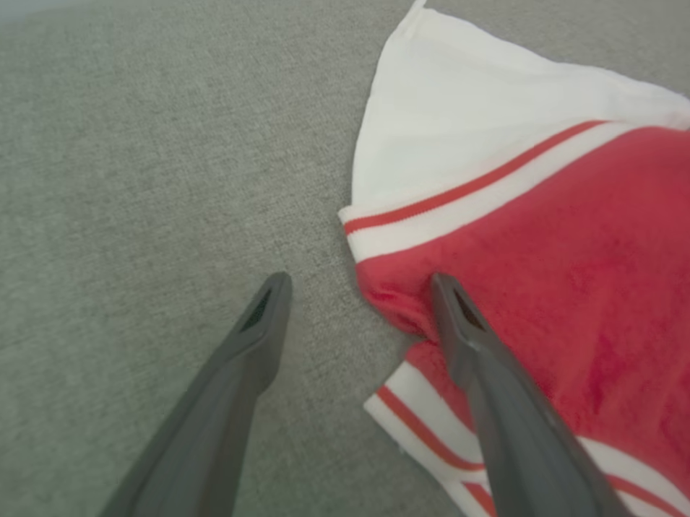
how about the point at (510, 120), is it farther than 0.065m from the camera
Yes
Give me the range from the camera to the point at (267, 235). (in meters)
0.11
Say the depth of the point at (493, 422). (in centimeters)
7
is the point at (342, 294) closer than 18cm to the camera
Yes
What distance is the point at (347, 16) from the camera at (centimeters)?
17
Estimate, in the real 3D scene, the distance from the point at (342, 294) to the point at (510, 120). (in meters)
0.10
